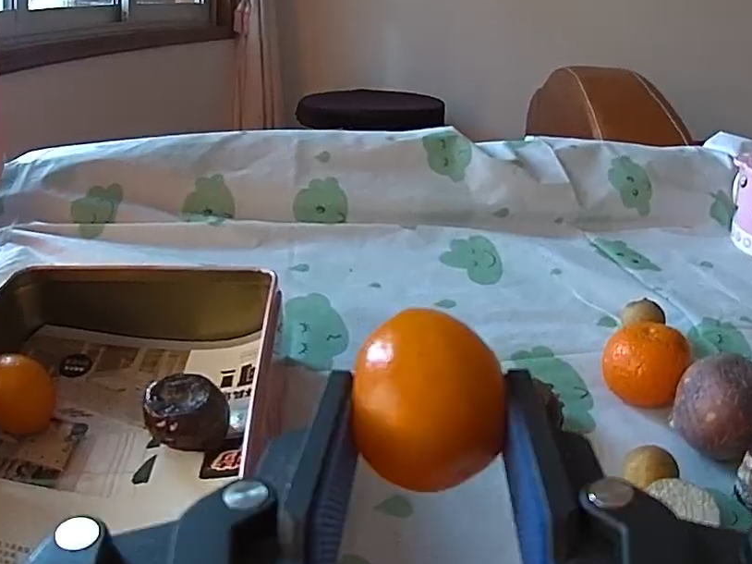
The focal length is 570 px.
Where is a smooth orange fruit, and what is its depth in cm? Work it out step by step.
Location: (427, 381)
Edge pixels: (352, 400), (504, 400)
Apparent size = 504 − 352 = 152 px
Physical size ≈ 3.0 cm
Distance from the camera = focal length × physical size ÷ apparent size = 570 × 3.0 ÷ 152 = 11.2 cm
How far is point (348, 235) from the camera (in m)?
0.425
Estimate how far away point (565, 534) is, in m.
0.072
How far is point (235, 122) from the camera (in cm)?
233.4
